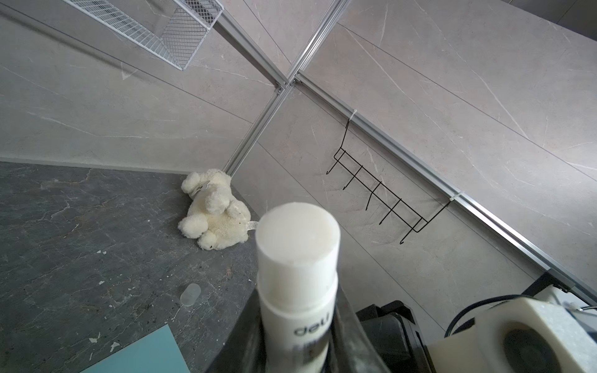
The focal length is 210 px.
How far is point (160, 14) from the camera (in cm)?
40.9
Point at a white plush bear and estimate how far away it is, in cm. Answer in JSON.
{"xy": [218, 216], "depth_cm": 48.9}
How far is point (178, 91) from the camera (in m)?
0.529
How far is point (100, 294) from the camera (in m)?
0.300
